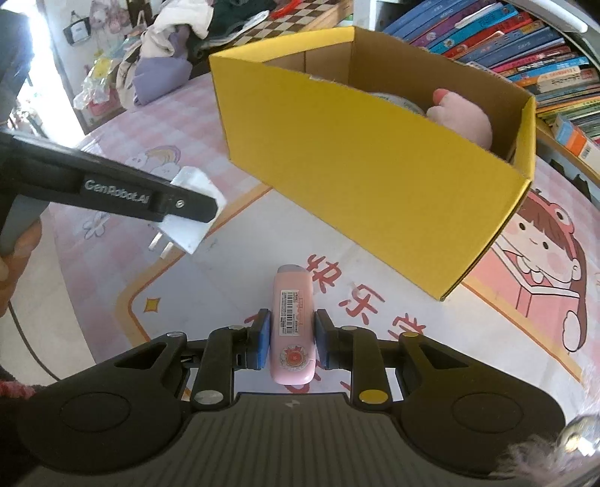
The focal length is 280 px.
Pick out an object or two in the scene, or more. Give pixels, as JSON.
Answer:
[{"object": "adapter", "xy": [191, 217]}]

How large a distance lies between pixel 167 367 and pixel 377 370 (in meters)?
0.057

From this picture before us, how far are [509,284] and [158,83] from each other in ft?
1.875

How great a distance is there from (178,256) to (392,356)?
18.2 centimetres

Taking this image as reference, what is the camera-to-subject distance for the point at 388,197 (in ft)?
0.524

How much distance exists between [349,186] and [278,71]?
0.291 feet

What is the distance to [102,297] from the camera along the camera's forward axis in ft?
0.635

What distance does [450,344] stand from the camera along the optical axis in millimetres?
164

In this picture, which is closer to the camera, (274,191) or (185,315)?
(185,315)

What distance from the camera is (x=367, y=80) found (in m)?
0.314

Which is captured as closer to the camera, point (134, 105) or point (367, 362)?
point (367, 362)

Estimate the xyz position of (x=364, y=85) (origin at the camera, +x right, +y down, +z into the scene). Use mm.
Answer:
(101, -223, 323)

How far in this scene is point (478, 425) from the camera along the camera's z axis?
0.040 meters

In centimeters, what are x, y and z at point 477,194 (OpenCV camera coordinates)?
(9.1, -2.7, 11.2)

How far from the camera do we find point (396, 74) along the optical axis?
277 millimetres

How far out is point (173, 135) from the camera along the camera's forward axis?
32.8 centimetres

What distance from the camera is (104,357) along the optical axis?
16.5cm
